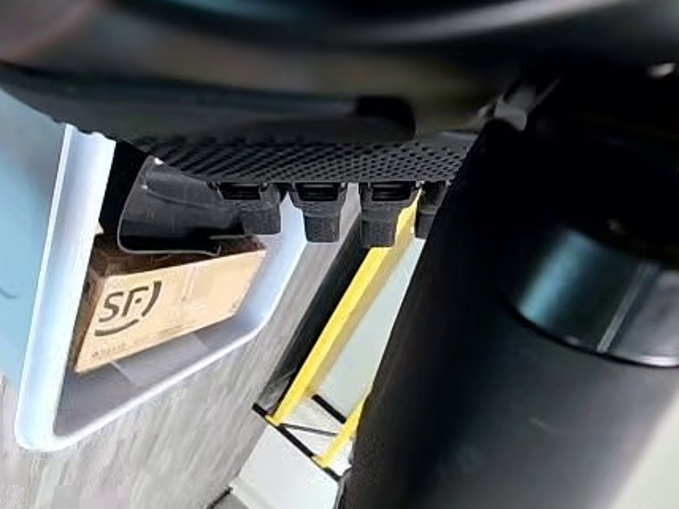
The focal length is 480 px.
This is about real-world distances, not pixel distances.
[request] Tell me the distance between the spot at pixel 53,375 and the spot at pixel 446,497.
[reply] 45.7 cm
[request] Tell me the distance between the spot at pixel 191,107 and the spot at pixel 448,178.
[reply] 6.0 cm
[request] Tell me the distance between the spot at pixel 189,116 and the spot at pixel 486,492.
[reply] 6.0 cm
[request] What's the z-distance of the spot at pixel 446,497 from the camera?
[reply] 6.3 cm
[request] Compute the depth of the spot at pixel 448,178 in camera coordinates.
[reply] 10.2 cm
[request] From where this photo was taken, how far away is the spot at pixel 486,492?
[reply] 6.1 cm
